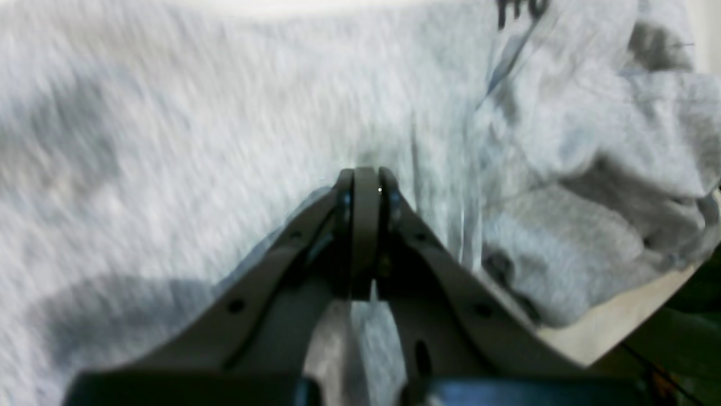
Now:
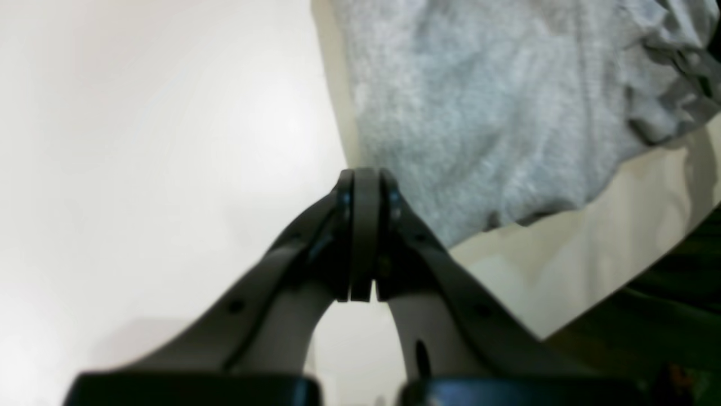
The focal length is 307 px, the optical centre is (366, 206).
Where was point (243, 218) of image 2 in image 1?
hidden
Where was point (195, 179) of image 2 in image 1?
[216, 214]
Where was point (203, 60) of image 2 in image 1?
[228, 70]
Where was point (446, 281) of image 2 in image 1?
on the gripper
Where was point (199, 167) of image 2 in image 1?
[222, 200]
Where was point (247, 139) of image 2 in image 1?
[278, 166]
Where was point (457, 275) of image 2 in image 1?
on the gripper
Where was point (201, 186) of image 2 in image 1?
[224, 223]
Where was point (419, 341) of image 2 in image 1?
on the gripper
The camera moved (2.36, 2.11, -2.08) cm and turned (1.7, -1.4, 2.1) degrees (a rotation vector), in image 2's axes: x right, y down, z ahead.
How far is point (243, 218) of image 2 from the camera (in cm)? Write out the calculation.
Same point in image 1: hidden, so can't triangulate
Depth ≈ 14.5 cm
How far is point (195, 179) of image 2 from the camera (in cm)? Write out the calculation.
Same point in image 1: (216, 214)
Lens distortion: small
Without the rotation = (216, 214) rotated by (-1.7, 1.4, -2.1) degrees = (226, 228)
Parallax in y = 228 - 179 = 49 px
Pixels from centre = 228 - 206 = 22 px
Depth = (focal length · move down - pixels from centre · move ahead) / parallax = (307 · 2.11 - 22 · (-2.08)) / 49 = (647.77 - (-45.76)) / 49 = 693.53 / 49 = 14.2 cm
